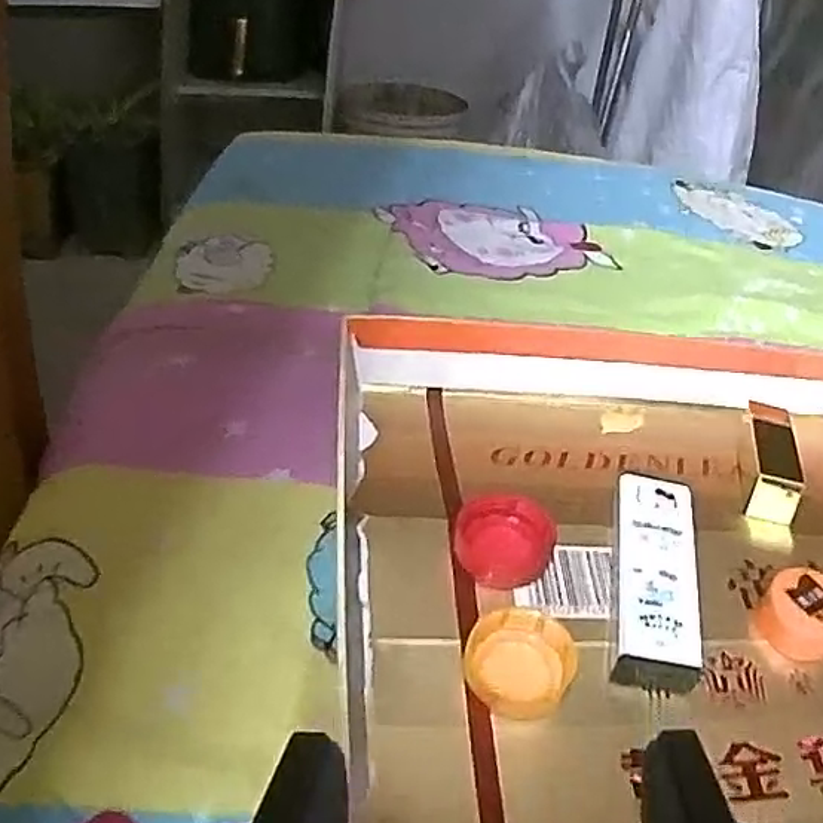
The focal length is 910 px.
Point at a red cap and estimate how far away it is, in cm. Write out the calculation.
Location: (505, 538)
Edges: (452, 542), (556, 542)
Apparent size = 556 - 452 = 104 px
Real size ≈ 3.2 cm
Distance = focal length * real size / apparent size = 910 * 3.2 / 104 = 28.0 cm
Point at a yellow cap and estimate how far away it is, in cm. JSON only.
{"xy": [516, 661], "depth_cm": 24.5}
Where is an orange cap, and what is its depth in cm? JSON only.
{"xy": [797, 608], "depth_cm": 27.2}
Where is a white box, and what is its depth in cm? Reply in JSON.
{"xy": [657, 580], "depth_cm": 27.1}
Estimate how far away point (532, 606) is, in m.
0.272
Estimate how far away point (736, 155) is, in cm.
148.2
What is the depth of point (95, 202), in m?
1.676
